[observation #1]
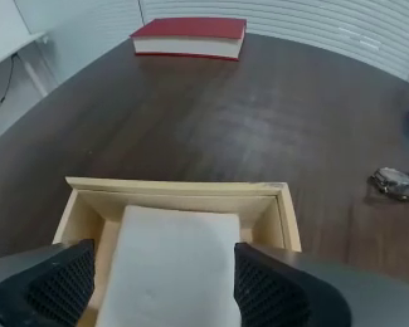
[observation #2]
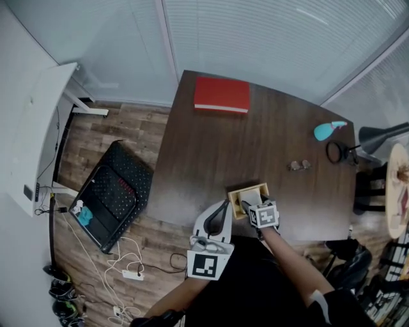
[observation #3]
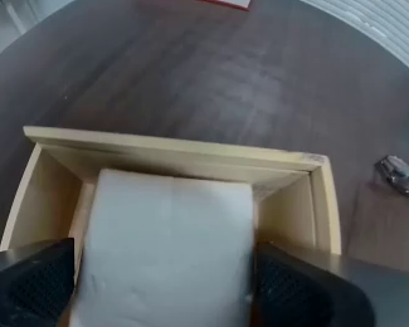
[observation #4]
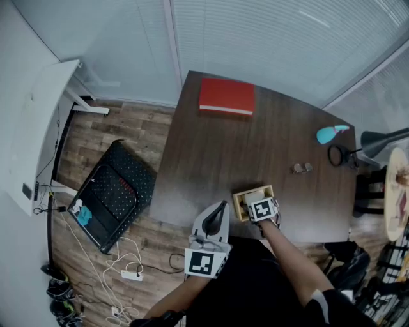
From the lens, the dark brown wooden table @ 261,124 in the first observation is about 284 mm away.
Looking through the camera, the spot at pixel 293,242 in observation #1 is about 113 mm away.
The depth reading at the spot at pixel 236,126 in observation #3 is 174 mm.
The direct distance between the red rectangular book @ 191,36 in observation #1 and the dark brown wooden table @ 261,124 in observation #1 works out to 271 mm.
